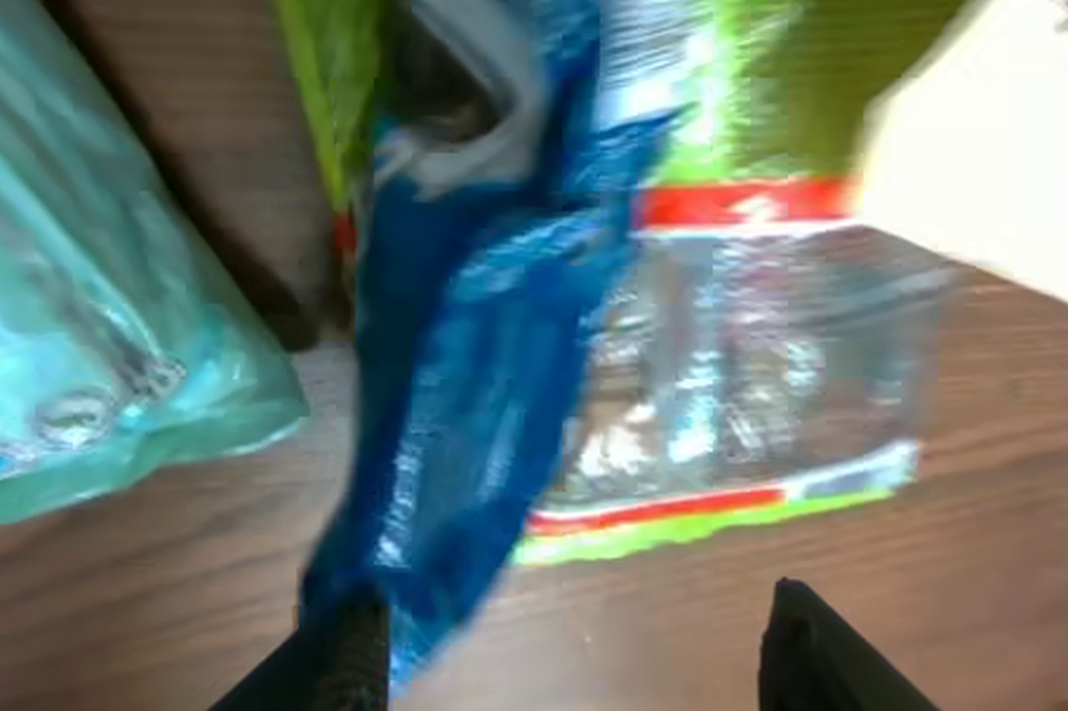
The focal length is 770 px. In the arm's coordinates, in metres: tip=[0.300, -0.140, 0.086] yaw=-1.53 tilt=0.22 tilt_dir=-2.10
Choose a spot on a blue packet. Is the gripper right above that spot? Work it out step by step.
Blue packet: at (481, 399)
Spot straight below the gripper: (483, 279)
Offset right in the image ≈ -0.005 m
Offset up in the image ≈ 0.013 m (measured in the arm's xy plane; from this camera angle, the point appears below the landing spot)
Image right, in the arm's axes = (cos(yaw), sin(yaw)) = (cos(-1.53), sin(-1.53)) = (0.041, -0.999)
Image up, in the arm's axes = (-sin(yaw), cos(yaw)) = (0.999, 0.041)
Move = offset right * image right + offset up * image up = -0.005 * (0.041, -0.999) + 0.013 * (0.999, 0.041) = (0.013, 0.006) m
Target = tip + move = (0.300, -0.140) + (0.013, 0.006) = (0.313, -0.134) m
Length of the move = sqrt(0.013^2 + 0.006^2) = 0.014 m
Lined up (within 0.02 m)? 0.014 < 0.02, so yes
